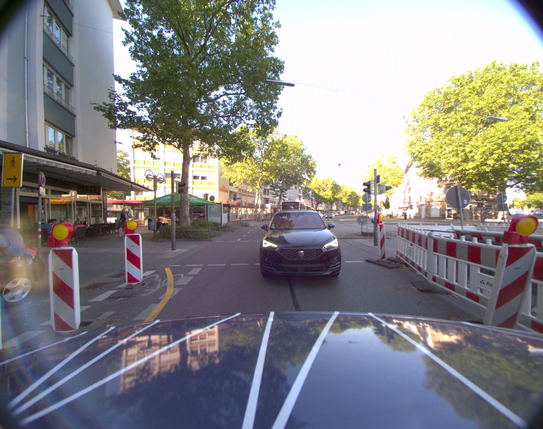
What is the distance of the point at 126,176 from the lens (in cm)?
4534

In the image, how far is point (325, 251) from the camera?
3836mm

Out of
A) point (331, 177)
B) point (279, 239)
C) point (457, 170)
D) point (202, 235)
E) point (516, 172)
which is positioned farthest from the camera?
point (331, 177)

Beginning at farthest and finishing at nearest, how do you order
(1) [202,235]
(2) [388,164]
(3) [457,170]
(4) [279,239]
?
1. (2) [388,164]
2. (3) [457,170]
3. (1) [202,235]
4. (4) [279,239]

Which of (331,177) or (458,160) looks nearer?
(458,160)

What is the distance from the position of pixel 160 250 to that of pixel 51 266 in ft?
22.9

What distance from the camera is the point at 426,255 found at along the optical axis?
3.73 m

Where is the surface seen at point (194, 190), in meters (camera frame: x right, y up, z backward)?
(-12.87, 4.32, -31.56)

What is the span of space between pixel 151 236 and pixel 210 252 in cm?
802

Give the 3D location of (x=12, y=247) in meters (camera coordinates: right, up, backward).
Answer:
(-4.61, -0.54, -3.38)

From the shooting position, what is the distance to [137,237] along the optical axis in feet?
43.2

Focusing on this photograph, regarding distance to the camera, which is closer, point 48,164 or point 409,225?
point 48,164

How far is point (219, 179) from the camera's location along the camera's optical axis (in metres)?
33.2

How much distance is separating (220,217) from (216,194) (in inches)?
668

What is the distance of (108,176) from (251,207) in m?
35.8

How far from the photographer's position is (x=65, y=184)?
11.5 meters

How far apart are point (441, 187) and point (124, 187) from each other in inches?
2094

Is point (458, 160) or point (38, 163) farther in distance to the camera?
point (458, 160)

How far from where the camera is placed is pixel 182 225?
12.2 m

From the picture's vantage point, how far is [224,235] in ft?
43.2

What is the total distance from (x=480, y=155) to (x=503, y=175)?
7694 millimetres

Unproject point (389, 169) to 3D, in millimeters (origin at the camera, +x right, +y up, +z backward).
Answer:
(30710, 12463, -50156)

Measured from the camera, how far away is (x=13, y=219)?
822 cm
